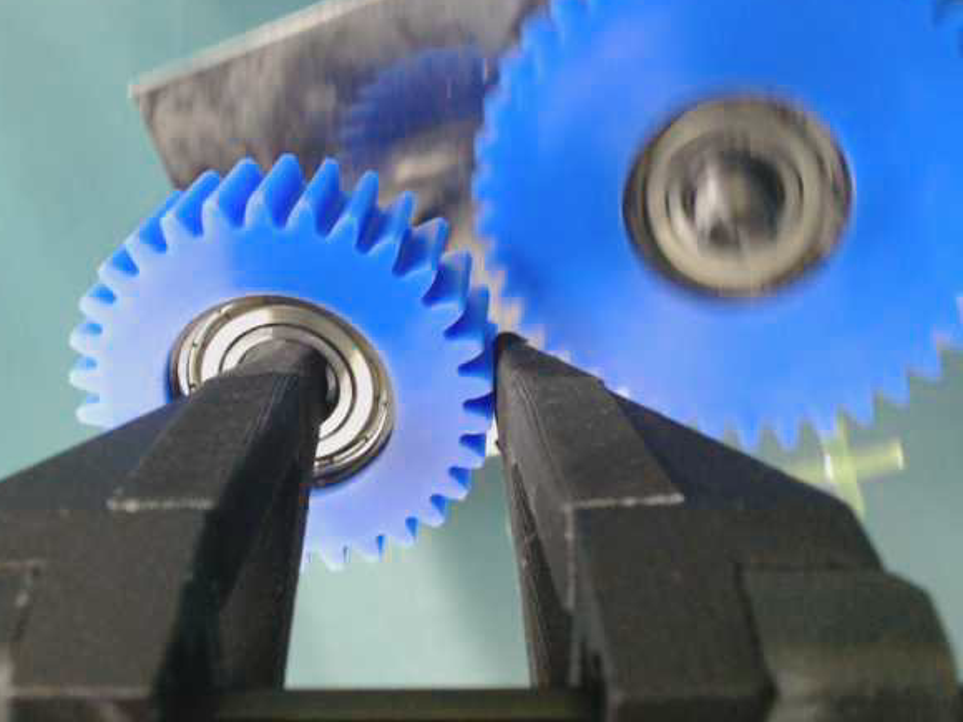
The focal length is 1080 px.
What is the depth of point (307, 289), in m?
0.158
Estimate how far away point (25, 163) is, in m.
0.263
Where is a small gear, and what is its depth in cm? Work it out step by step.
Position in the image: (249, 258)
Endpoints: (128, 238), (482, 447)
Apparent size = √((482 − 128)² + (447 − 238)²) = 411 px
Physical size ≈ 6.2 cm
Distance = focal length × physical size / apparent size = 1080 × 6.2 / 411 = 16.3 cm
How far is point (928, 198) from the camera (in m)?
0.162
